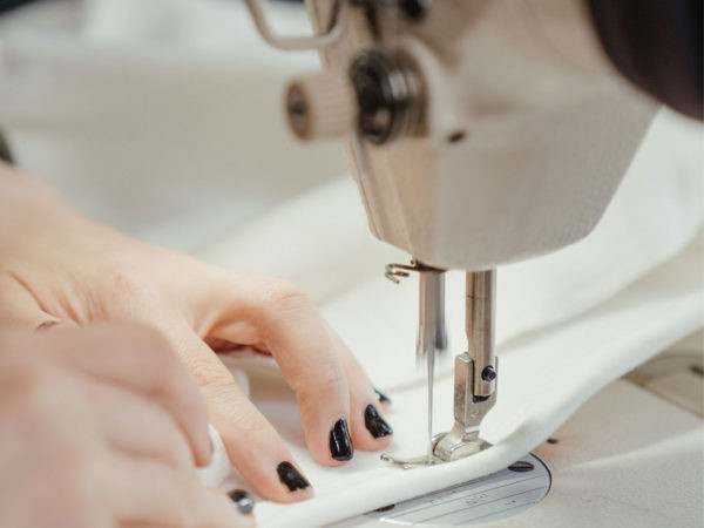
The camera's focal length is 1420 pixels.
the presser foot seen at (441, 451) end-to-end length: 32 millimetres
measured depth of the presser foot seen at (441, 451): 438 millimetres
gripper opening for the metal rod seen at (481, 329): 8 millimetres
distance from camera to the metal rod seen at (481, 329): 428 millimetres
